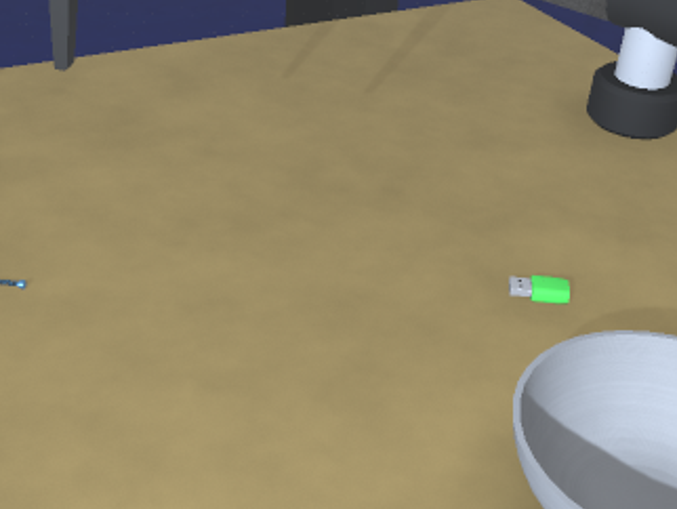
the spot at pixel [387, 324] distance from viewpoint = 53.5 centimetres
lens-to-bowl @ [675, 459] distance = 45.8 centimetres
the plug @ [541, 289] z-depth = 55.6 centimetres
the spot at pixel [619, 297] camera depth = 57.0 centimetres
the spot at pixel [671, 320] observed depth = 55.5 centimetres
